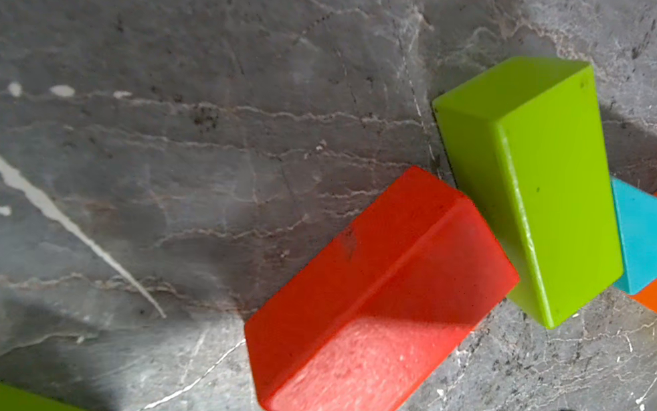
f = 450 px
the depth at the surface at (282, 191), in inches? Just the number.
4.5
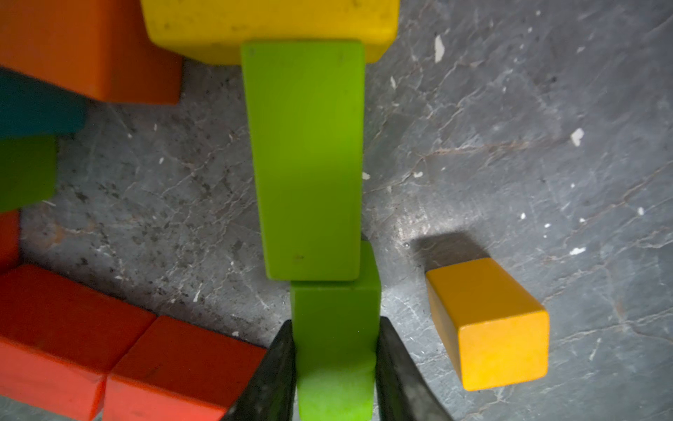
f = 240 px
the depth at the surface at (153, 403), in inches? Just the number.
3.5
